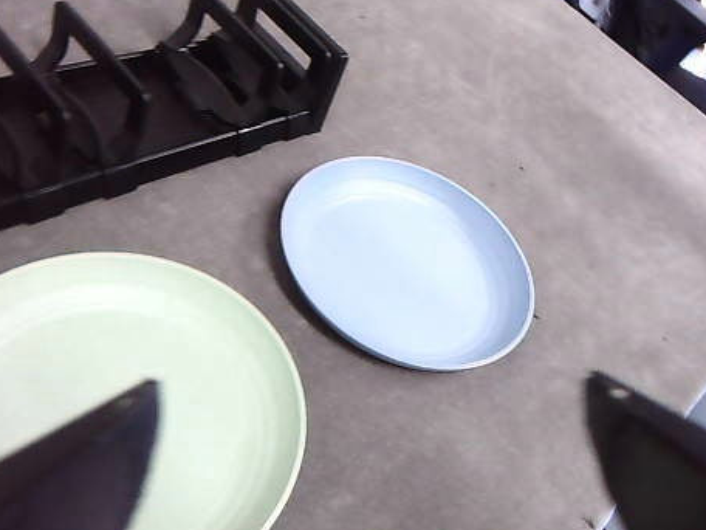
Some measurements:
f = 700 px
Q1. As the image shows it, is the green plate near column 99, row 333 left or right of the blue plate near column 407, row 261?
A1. left

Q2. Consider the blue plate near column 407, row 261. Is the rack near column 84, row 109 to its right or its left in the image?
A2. left

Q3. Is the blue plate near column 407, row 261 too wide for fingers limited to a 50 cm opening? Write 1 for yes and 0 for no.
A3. 0

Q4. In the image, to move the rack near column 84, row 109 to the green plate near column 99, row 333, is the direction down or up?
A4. down

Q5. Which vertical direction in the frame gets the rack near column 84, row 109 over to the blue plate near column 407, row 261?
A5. down

